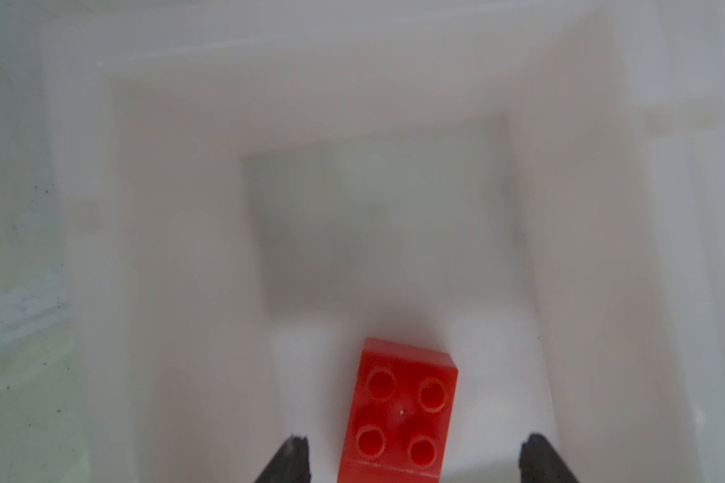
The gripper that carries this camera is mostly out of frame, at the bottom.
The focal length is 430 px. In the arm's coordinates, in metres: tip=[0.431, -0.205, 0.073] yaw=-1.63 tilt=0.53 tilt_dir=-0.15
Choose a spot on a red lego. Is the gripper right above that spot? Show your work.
Red lego: pixel (392, 457)
Going straight down, the gripper lands at: (413, 402)
Error right in the picture ≈ -0.006 m
Error up in the picture ≈ -0.016 m
Picture right, in the arm's axes = (cos(yaw), sin(yaw)) = (cos(-1.63), sin(-1.63)) = (-0.059, -0.998)
Picture up, in the arm's axes = (-sin(yaw), cos(yaw)) = (0.998, -0.059)
Move = error right · picture right + error up · picture up = -0.006 · (-0.059, -0.998) + (-0.016) · (0.998, -0.059) = (-0.016, 0.007) m
Target = tip + move = (0.431, -0.205) + (-0.016, 0.007) = (0.415, -0.198) m
Distance to move = √((-0.016)² + 0.007²) = 0.017 m
Lined up (within 0.02 m)? 0.017 < 0.02, so yes
